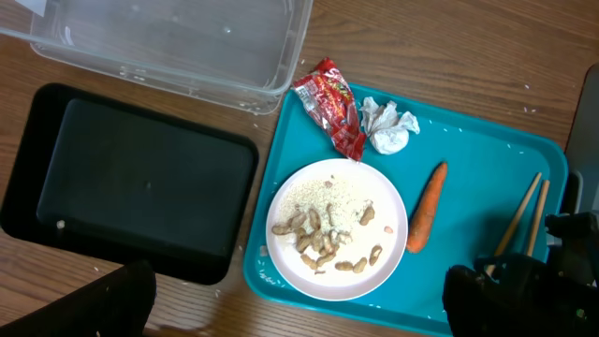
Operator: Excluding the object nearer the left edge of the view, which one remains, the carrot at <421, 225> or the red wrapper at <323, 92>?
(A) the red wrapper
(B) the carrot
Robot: B
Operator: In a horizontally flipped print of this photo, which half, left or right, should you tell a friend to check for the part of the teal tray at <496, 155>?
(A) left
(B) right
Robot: A
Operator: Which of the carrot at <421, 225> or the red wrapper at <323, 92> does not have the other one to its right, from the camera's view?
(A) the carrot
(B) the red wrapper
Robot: A
